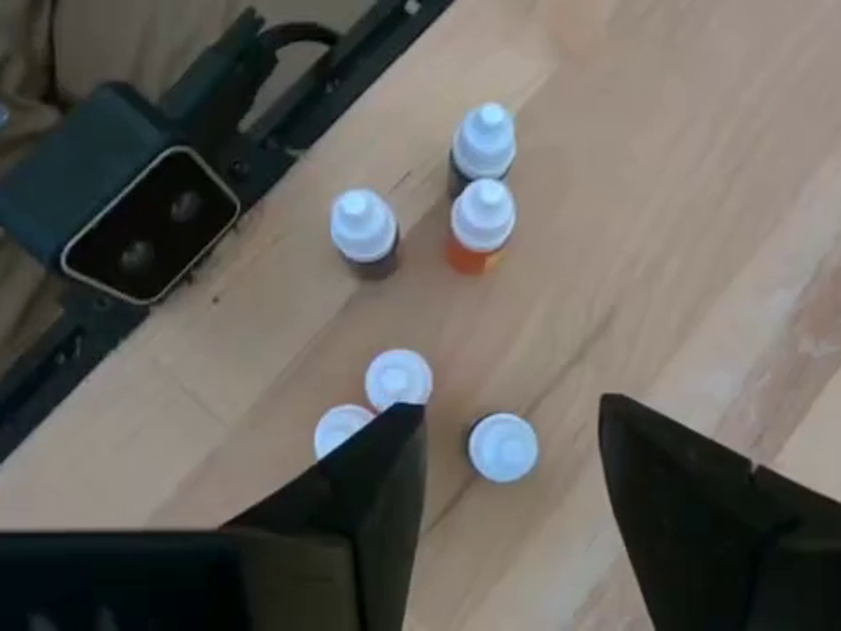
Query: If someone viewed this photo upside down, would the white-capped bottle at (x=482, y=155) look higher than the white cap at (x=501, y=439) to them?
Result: no
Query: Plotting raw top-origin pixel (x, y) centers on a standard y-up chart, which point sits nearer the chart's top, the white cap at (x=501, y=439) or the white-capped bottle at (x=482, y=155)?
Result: the white cap
